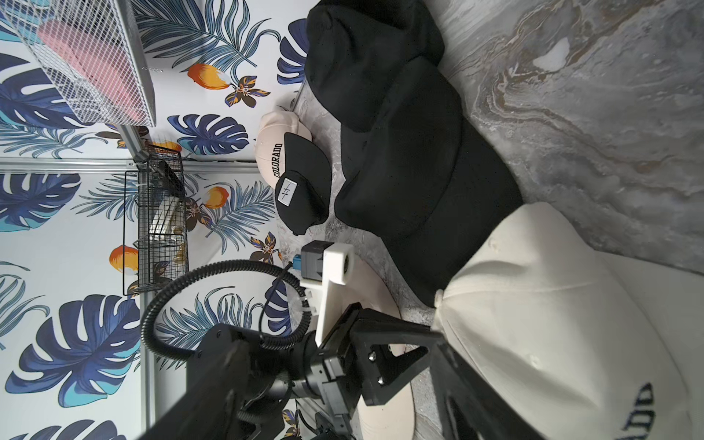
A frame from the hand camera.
Operator: At what distance from the camera does pixel (x=602, y=94) appear? (in centimetres)
Robot: 16.1 cm
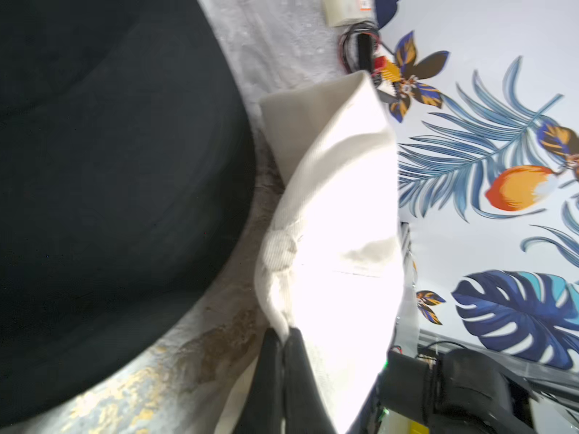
Operator: At what distance from the camera does pixel (x=199, y=161) appear? (in centimetres)
Robot: 12.4 cm
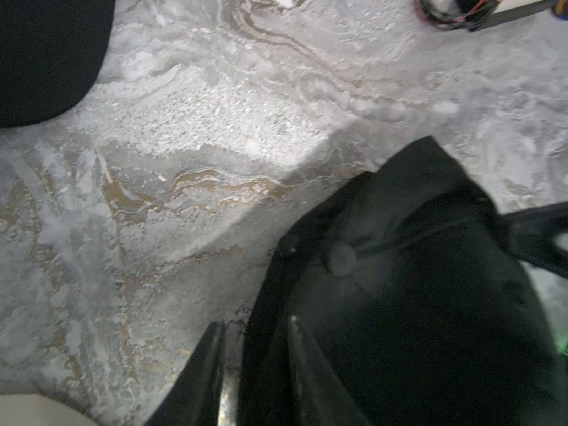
Operator: At what distance from the camera does pixel (x=111, y=355) appear? (in centimetres)
Robot: 13.0 cm
